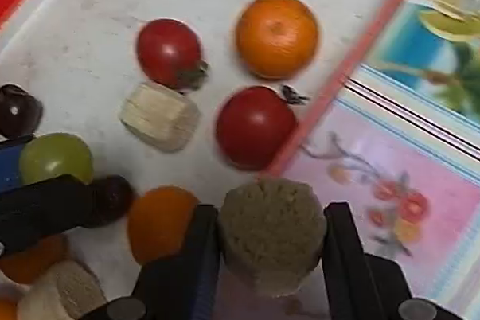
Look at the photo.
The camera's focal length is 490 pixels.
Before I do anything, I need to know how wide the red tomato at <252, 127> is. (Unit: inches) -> The span of the red tomato at <252, 127> from edge to edge is 1.1 in.
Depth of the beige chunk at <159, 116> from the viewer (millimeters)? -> From where the picture was taken, the beige chunk at <159, 116> is about 200 mm away.
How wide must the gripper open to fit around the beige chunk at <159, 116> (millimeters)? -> Measured across, the beige chunk at <159, 116> comes to 32 mm.
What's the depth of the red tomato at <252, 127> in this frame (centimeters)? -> The camera sees the red tomato at <252, 127> at a depth of 18.5 cm.
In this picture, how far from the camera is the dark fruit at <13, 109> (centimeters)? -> In camera coordinates, the dark fruit at <13, 109> has a depth of 22.6 cm.
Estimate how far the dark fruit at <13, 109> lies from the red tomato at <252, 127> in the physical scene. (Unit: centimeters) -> The direct distance between the red tomato at <252, 127> and the dark fruit at <13, 109> works out to 13.0 cm.
